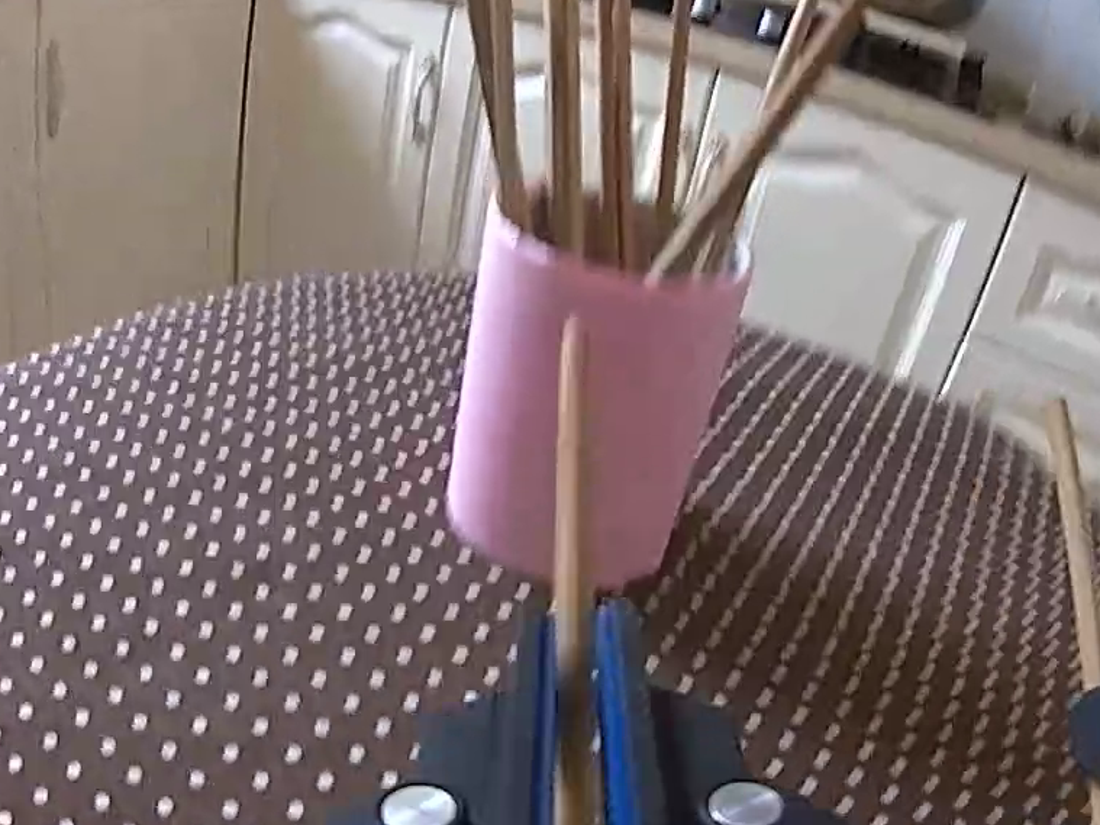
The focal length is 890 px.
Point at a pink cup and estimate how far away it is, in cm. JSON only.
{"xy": [658, 344], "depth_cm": 24.4}
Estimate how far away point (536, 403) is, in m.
0.252
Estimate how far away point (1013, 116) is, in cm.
110.4
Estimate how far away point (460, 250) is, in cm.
136.5
